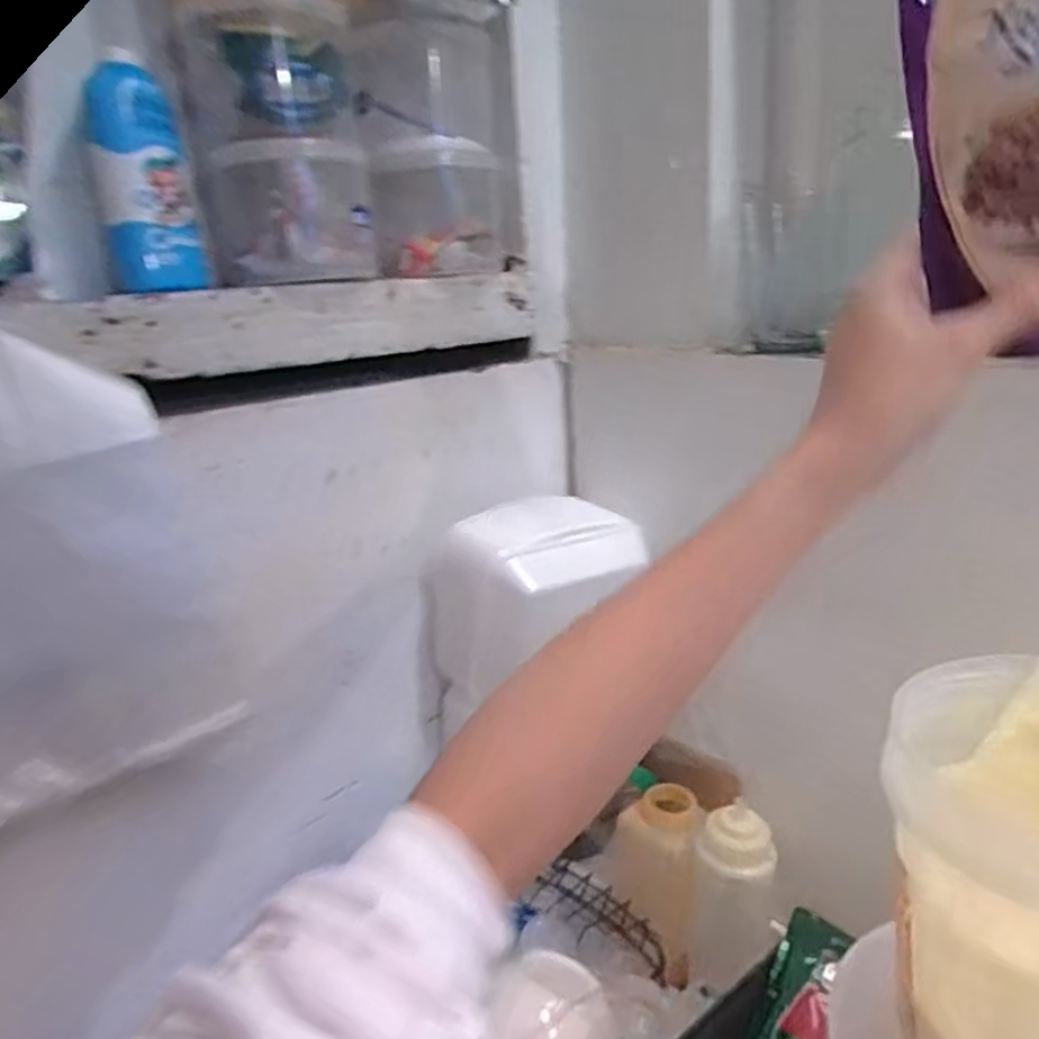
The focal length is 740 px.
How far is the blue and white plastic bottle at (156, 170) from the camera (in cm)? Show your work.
Edges: (113, 48), (166, 292)
Physical span: about 18.9 cm
Apparent span = sqrt((166 - 113)^2 + (292 - 48)^2) = 250 px
Distance from the camera = focal length * physical span / apparent span = 740 * 18.9 / 250 = 55.9 cm
